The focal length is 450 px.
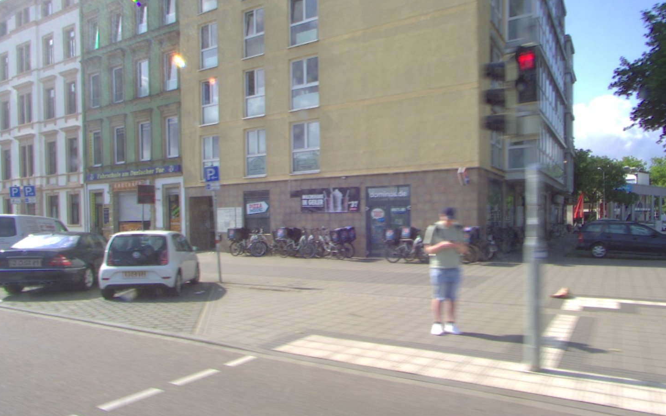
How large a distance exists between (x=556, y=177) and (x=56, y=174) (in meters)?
33.2

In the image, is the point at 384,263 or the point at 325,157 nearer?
the point at 384,263

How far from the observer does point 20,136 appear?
111ft

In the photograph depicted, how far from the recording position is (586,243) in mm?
18197

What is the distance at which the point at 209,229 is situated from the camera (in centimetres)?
2597

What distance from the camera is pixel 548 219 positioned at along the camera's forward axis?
118 ft

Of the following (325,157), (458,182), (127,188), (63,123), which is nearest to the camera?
(458,182)

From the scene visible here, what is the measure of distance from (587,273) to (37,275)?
46.7 ft

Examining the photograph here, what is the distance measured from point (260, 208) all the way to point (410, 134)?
26.6 ft

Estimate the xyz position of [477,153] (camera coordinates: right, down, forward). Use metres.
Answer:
(5.64, -2.02, 17.43)

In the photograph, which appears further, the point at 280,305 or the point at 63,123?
the point at 63,123

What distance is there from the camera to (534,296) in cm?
922

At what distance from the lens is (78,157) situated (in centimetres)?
2991

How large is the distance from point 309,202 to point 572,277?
1116 cm

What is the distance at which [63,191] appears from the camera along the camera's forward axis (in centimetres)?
3087

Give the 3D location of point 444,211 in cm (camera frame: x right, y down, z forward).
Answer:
(415, 13, 1656)

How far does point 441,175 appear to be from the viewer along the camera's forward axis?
54.6 feet

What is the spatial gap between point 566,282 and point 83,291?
12096 mm

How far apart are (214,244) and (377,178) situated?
381 inches

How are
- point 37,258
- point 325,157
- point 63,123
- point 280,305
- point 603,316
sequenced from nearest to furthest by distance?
point 603,316 → point 280,305 → point 37,258 → point 325,157 → point 63,123

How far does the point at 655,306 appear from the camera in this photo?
26.5ft

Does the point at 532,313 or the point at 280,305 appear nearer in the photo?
the point at 532,313

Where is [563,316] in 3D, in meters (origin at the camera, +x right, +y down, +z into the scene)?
(3.97, 1.79, 7.52)
